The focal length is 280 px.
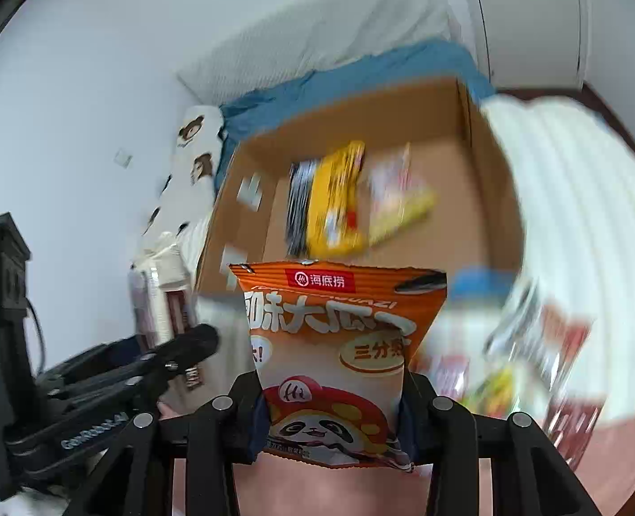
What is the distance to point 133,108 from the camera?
1041mm

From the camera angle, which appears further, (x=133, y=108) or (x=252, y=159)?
(x=133, y=108)

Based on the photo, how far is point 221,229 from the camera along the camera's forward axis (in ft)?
1.260

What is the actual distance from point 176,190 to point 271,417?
1.321 meters

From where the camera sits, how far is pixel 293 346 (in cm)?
7.7

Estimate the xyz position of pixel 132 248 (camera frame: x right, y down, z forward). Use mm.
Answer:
(-864, -60, 1067)

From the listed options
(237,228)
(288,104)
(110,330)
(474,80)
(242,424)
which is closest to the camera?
(242,424)

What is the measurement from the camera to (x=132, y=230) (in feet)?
3.517

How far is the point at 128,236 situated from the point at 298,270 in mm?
1318

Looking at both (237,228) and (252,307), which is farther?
(237,228)

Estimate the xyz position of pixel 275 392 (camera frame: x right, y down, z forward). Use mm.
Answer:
(-14, 43, 80)

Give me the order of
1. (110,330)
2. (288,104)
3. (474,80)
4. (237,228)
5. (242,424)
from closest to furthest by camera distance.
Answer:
(242,424)
(237,228)
(474,80)
(110,330)
(288,104)

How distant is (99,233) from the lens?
915mm

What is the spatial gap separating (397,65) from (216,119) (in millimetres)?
979

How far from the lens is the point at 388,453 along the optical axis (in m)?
0.075

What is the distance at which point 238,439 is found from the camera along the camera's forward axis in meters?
0.060

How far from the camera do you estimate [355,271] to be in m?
0.073

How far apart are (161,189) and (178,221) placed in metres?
0.374

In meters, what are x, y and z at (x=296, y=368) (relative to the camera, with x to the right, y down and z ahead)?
(-0.007, 0.033, 0.077)

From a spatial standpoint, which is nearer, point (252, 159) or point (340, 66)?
point (252, 159)

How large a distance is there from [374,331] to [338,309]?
12 mm

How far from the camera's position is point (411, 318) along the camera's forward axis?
6.9 cm
